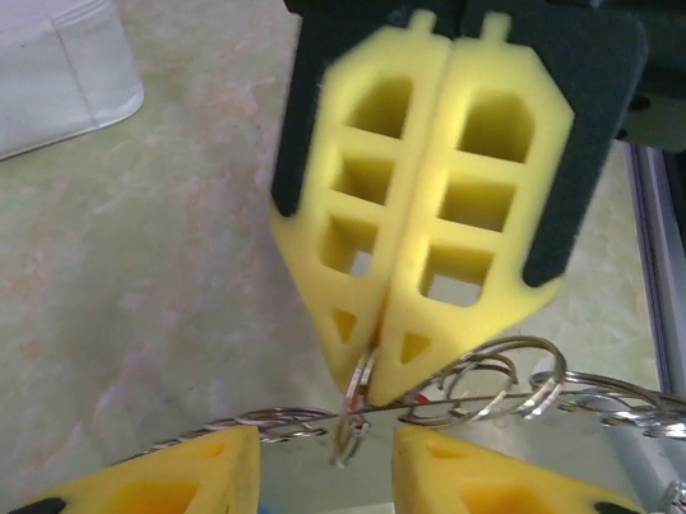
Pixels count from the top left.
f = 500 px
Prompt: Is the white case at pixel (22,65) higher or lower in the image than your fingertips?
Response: Higher

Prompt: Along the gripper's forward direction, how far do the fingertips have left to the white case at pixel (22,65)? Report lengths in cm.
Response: 28.9

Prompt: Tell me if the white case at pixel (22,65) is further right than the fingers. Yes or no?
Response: No

